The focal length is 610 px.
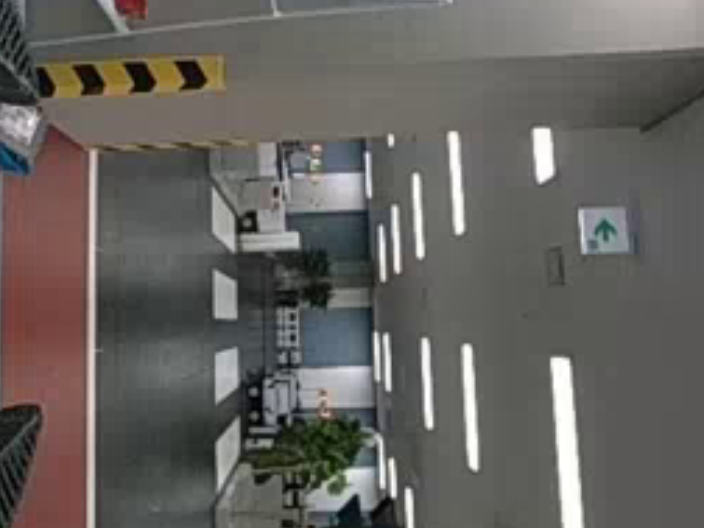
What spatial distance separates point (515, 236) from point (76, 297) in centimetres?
339.4

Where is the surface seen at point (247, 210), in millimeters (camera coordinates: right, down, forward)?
(-1587, -795, 8953)

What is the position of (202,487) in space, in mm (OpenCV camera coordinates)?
(-1397, 2076, 5535)

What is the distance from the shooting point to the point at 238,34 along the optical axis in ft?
6.939

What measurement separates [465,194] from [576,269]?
2.756 meters

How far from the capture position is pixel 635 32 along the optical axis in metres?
2.194

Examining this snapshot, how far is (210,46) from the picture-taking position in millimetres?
2109

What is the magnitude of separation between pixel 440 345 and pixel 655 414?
15.880 feet

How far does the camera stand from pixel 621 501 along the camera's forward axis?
3.396 meters

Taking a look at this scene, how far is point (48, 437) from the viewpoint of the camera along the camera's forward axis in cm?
241.0

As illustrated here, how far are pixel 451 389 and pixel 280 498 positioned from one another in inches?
144.62

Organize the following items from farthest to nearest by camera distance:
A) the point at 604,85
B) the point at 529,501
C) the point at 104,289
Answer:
the point at 529,501
the point at 104,289
the point at 604,85

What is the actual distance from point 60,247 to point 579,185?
2914 mm

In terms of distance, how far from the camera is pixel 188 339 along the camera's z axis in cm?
521.7

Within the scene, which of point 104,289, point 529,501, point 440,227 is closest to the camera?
point 104,289

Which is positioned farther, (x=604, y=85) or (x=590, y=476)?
(x=590, y=476)

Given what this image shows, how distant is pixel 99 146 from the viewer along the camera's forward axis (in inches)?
110.09

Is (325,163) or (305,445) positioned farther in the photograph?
(325,163)

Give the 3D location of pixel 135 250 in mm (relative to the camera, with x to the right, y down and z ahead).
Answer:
(-1376, -88, 3712)

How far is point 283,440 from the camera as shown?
896.5 cm

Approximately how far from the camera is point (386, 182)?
10.753m

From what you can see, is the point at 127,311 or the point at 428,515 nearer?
the point at 127,311

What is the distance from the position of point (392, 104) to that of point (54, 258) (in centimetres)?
159.0
